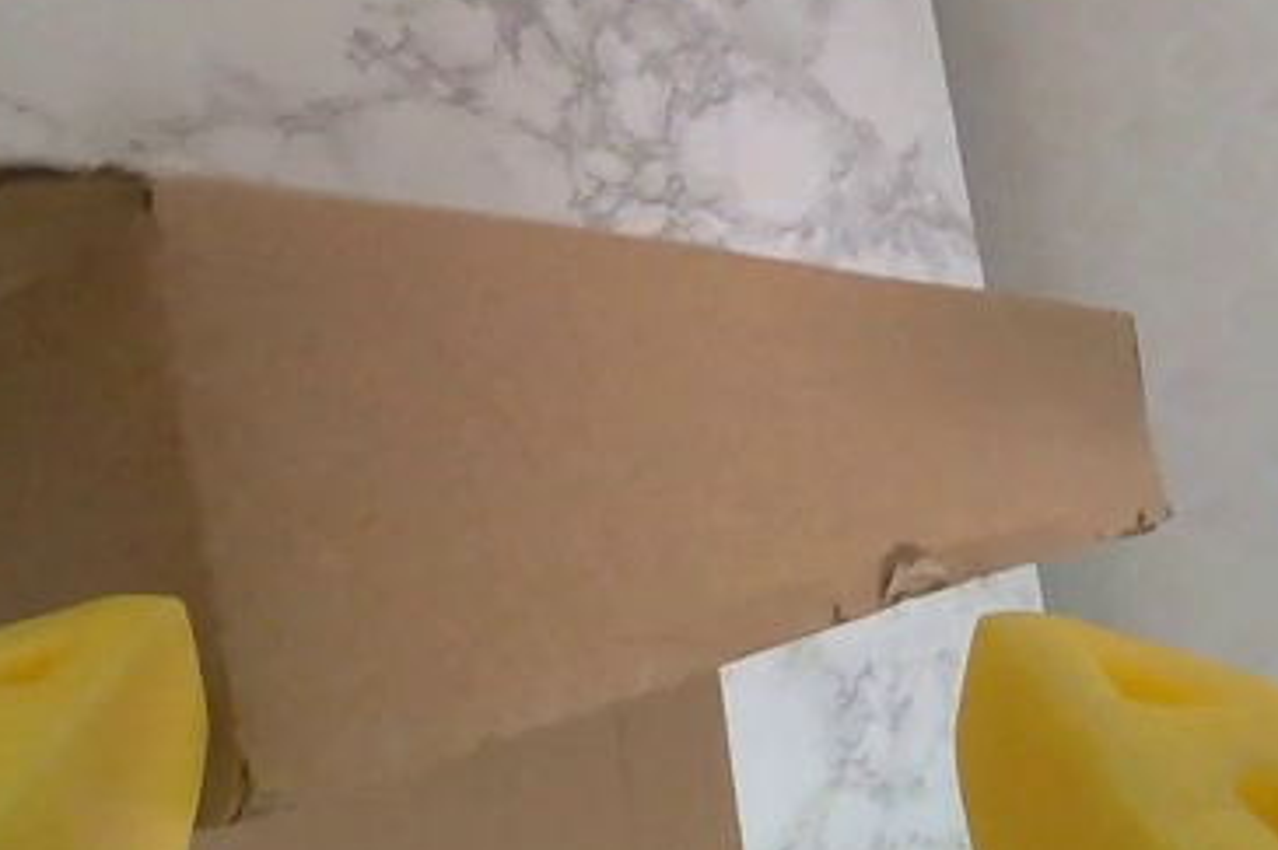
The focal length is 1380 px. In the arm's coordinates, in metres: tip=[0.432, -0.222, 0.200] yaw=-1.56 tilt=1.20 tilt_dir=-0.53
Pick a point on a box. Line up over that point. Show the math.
Box: at (474, 484)
Where the gripper would land: (393, 689)
Gap right in the image ≈ 0.010 m
Gap up in the image ≈ 0.019 m
Image right, in the arm's axes = (cos(yaw), sin(yaw)) = (cos(-1.56), sin(-1.56)) = (0.011, -1.000)
Image up, in the arm's axes = (-sin(yaw), cos(yaw)) = (1.000, 0.011)
Move = gap right × image right + gap up × image up = 0.010 × (0.011, -1.000) + 0.019 × (1.000, 0.011) = (0.019, -0.010) m
New position = tip + move = (0.432, -0.222) + (0.019, -0.010) = (0.451, -0.232) m
Length of the move = √(0.019² + (-0.010)²) = 0.021 m
Lined up already (within 0.02 m)? 0.021 ≥ 0.02, so no
